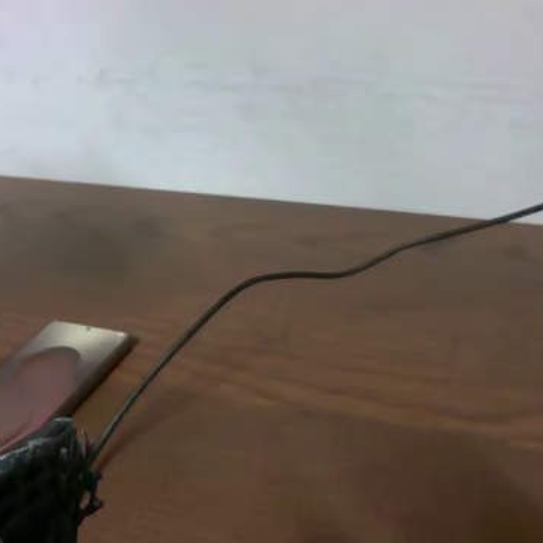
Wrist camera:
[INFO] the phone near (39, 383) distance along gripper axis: 0.19 metres.
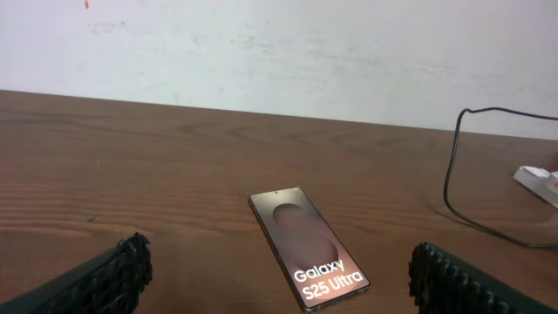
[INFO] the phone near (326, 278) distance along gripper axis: 0.13 metres.
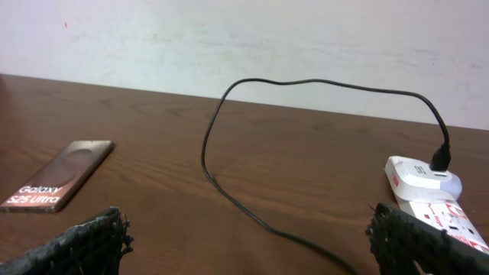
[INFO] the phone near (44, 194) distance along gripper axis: 0.19 metres.
